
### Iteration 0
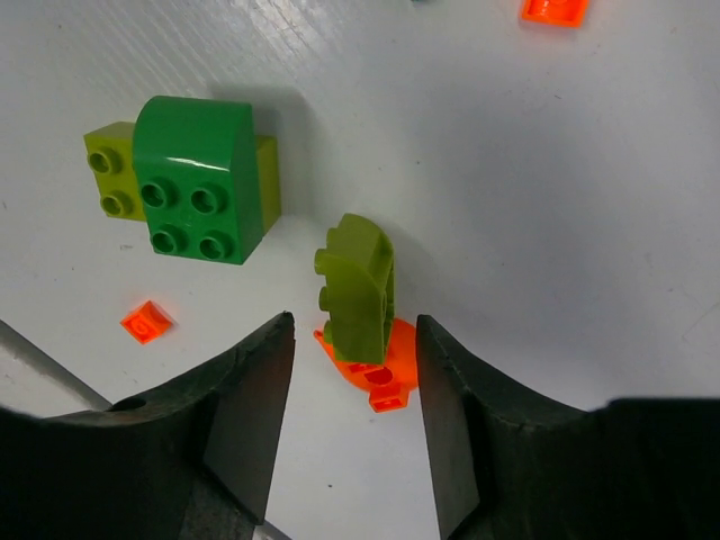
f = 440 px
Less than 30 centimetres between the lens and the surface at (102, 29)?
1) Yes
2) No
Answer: 1
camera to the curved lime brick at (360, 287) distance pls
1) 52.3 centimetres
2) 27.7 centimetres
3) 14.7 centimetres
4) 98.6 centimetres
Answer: 3

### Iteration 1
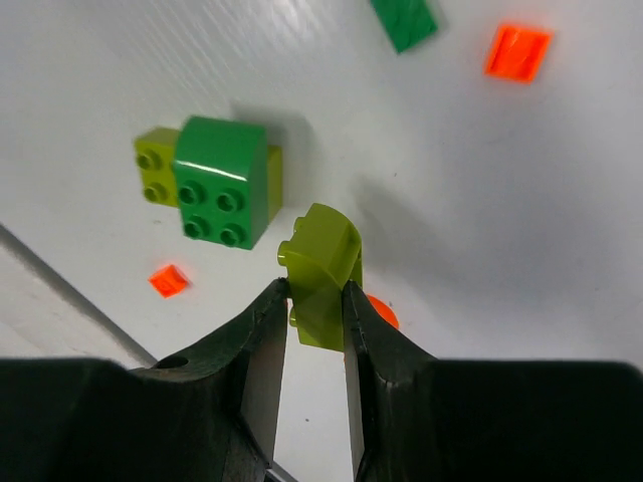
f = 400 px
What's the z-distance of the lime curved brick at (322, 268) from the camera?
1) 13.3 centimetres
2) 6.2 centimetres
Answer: 1
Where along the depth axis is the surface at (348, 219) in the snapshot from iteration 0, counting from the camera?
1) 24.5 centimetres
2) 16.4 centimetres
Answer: 2
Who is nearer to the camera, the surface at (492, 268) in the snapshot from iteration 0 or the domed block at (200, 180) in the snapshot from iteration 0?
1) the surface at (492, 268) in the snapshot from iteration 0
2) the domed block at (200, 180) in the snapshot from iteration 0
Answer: 2
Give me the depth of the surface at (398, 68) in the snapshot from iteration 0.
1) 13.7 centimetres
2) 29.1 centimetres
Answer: 1
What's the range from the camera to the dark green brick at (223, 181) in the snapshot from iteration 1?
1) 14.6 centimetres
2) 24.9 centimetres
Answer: 1
